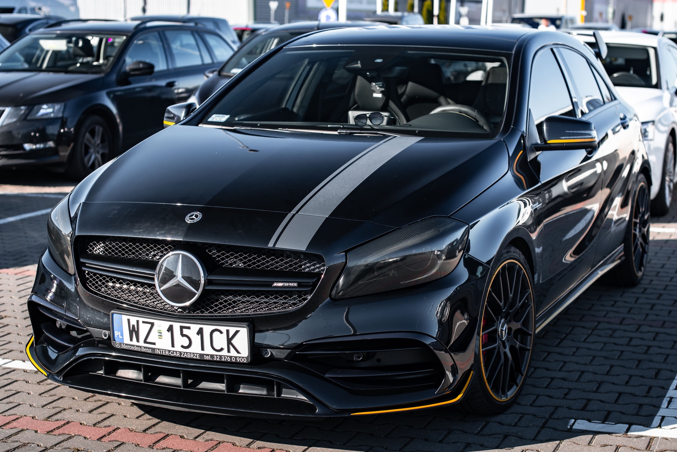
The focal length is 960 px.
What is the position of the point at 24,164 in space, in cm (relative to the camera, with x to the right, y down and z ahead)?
(-348, -68, 1073)

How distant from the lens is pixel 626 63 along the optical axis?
1025cm

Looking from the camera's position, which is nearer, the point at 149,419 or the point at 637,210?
the point at 149,419

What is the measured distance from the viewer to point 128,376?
12.6ft

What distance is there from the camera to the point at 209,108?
17.3ft

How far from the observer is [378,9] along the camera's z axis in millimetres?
30619

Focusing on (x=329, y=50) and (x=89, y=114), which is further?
(x=89, y=114)

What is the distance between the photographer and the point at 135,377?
12.6 feet

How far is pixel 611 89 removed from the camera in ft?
21.3

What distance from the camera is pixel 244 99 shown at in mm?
5298

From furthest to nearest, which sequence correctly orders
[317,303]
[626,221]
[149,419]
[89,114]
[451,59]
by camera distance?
[89,114]
[626,221]
[451,59]
[149,419]
[317,303]

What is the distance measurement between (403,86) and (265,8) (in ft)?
187

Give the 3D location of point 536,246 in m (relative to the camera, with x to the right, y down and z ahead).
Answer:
(0.93, 0.09, 4.47)

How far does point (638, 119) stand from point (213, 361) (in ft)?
13.7

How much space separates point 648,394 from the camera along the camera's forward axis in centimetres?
460

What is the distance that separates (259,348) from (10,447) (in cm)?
118

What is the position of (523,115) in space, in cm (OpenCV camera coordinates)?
(92, -55, 474)

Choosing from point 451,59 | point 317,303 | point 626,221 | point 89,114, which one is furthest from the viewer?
point 89,114

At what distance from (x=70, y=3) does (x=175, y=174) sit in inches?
1297

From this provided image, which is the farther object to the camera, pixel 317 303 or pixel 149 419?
pixel 149 419

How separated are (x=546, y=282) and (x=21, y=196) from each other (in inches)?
285

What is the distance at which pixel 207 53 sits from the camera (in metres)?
13.6

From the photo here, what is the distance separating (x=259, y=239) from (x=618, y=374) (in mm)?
2229
